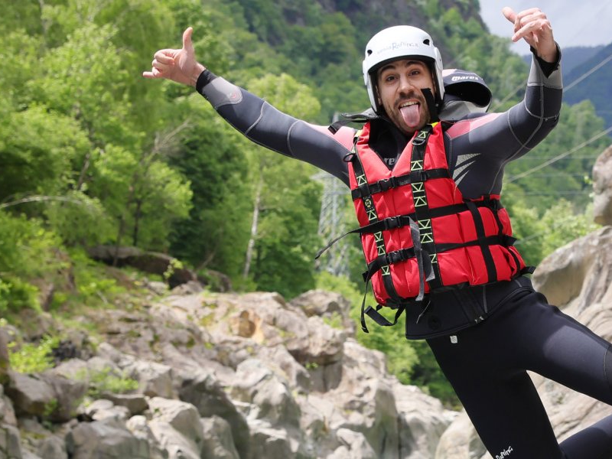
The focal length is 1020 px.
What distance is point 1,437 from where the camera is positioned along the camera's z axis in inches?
608

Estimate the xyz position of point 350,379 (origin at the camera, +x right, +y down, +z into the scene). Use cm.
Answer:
(145, 484, 3296)

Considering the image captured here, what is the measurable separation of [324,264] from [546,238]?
15.8 meters

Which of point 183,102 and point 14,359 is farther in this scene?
point 183,102

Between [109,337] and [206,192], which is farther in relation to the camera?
[206,192]

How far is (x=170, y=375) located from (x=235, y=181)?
2472 cm

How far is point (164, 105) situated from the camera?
38482 millimetres

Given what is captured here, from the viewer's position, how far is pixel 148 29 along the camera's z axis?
123 ft

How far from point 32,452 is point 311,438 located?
11.5 m

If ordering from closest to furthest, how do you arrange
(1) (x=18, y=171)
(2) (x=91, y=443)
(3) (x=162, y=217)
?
(2) (x=91, y=443) < (1) (x=18, y=171) < (3) (x=162, y=217)

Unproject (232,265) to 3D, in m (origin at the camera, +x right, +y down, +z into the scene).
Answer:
(-3.35, 1.68, 47.94)

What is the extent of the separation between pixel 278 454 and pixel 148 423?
4681 millimetres

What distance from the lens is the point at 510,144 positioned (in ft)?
14.4

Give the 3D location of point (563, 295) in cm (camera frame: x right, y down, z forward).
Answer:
(384, 99, 1501)

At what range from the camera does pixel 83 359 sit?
22.4 meters

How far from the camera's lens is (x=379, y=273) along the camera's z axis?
4642mm

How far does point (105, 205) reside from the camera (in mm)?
35045

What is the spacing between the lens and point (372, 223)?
4634 millimetres

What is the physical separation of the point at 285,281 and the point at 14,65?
26439 millimetres

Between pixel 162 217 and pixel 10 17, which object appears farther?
pixel 162 217

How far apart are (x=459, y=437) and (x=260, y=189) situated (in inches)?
1623

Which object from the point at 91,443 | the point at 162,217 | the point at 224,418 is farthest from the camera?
the point at 162,217

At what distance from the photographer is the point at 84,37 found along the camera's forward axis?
112 ft
